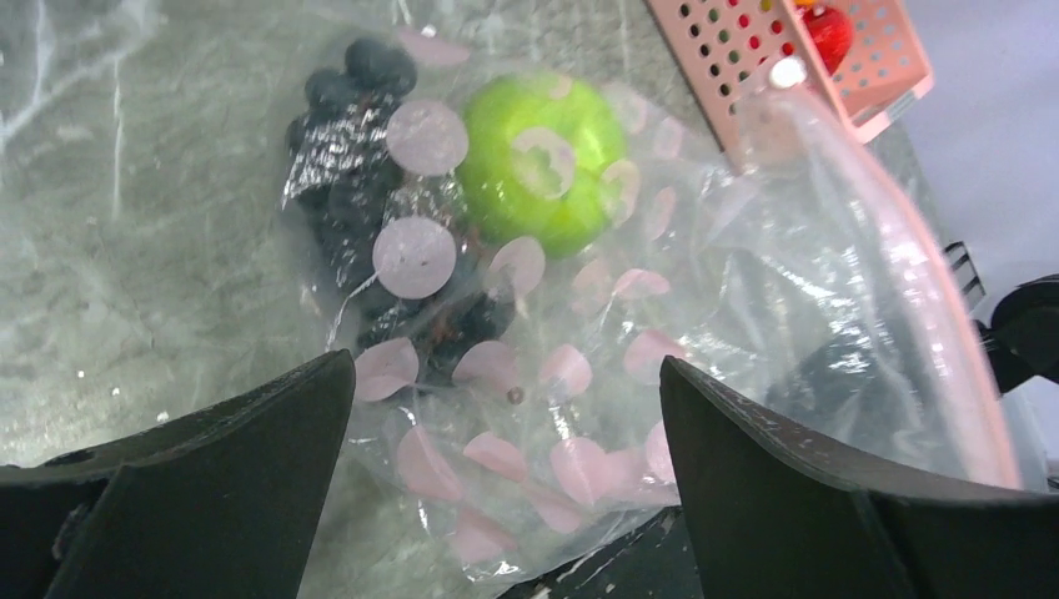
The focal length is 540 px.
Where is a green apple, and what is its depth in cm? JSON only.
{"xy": [542, 190], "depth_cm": 19.9}
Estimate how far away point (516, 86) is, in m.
0.21
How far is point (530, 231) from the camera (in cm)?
20.1
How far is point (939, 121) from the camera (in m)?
0.60
